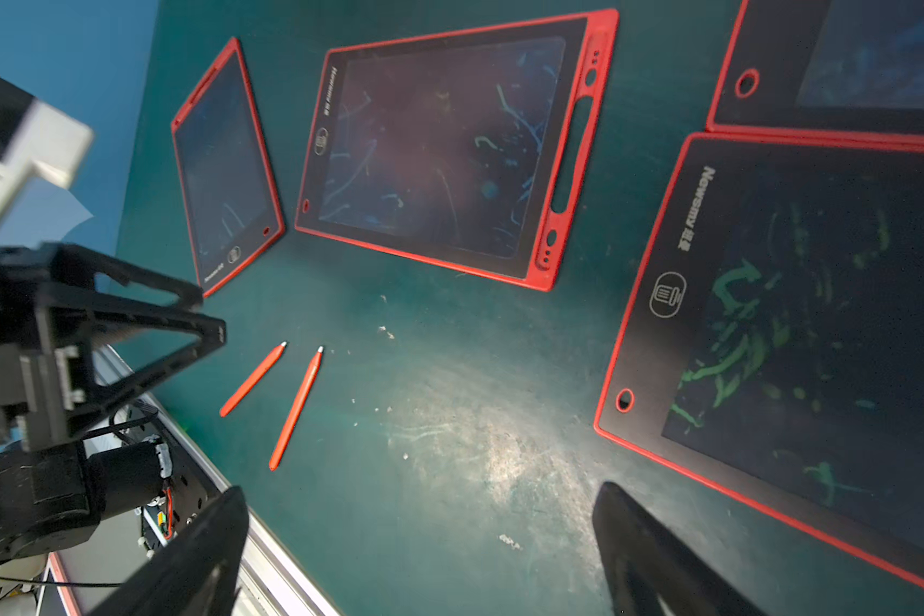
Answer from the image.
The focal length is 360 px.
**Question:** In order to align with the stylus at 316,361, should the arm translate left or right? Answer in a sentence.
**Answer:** With the gripper as reference, the stylus at 316,361 sits to the left.

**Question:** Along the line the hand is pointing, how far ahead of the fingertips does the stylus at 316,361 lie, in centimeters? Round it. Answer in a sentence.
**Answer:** For the fingertips to be even with the stylus at 316,361, the arm must advance 19 cm.

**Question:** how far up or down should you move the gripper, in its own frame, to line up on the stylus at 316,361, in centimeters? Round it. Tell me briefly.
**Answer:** You'd move 8 cm down.

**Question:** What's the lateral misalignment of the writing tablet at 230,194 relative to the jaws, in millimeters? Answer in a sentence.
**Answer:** The sideways correction needed to align the end effector with the writing tablet at 230,194 is 198 mm left.

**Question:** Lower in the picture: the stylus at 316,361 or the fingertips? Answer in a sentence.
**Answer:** The fingertips are lower in the picture.

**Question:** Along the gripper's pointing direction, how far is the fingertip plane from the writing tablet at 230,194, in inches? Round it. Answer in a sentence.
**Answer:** In the pointing direction, the distance still to close between the jaws and the writing tablet at 230,194 is 13 in.

